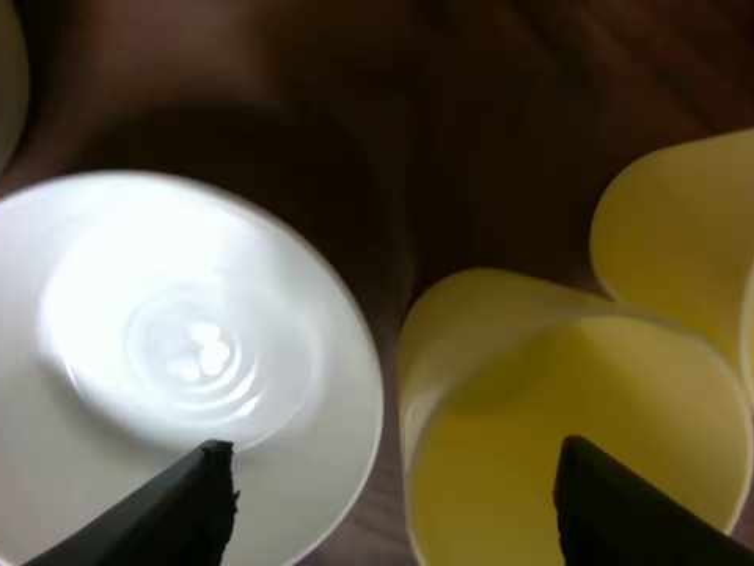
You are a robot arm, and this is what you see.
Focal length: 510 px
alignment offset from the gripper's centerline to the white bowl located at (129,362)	9 cm left / 3 cm down.
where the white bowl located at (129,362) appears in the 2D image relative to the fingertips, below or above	Above.
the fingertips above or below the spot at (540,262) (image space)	Below.
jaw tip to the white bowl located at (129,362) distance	11 cm.
